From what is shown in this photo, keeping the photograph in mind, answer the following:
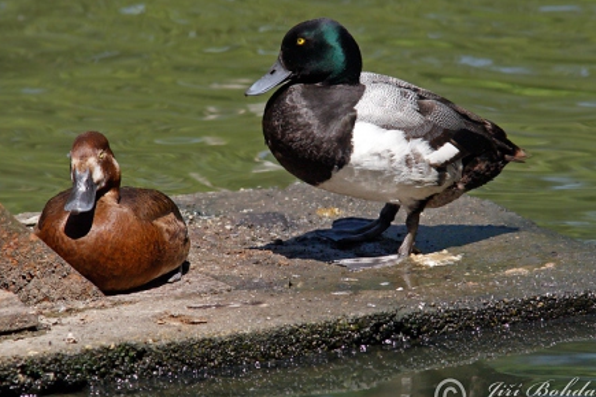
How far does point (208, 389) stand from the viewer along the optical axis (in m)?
9.82

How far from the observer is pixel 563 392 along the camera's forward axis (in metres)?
9.78

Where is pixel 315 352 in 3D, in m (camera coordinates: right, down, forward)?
(0.07, 0.61, 10.38)

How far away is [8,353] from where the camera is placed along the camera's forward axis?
944cm

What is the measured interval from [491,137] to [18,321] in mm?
3346

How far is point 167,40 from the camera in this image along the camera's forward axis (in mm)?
22215

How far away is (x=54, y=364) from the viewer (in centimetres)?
955

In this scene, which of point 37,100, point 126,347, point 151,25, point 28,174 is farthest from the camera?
point 151,25

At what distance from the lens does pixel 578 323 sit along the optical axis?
1115 centimetres

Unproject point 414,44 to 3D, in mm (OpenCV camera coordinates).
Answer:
(955, -1264, 21600)

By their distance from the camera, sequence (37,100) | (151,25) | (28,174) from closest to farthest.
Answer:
(28,174) < (37,100) < (151,25)

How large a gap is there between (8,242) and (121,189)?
1.34 metres

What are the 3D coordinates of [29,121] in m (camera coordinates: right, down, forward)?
(-1.87, -0.54, 18.27)

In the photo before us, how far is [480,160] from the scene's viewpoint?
40.2 feet

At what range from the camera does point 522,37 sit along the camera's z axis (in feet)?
72.2

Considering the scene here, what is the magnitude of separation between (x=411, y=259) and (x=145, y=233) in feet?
5.60

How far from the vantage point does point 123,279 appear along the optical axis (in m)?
10.8

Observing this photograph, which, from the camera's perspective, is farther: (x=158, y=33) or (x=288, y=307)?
(x=158, y=33)

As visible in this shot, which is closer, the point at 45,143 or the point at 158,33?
the point at 45,143

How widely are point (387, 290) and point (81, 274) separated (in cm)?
131

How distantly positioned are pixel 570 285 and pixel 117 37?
11.5 metres

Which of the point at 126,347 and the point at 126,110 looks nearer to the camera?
the point at 126,347

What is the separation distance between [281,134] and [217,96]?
25.4ft
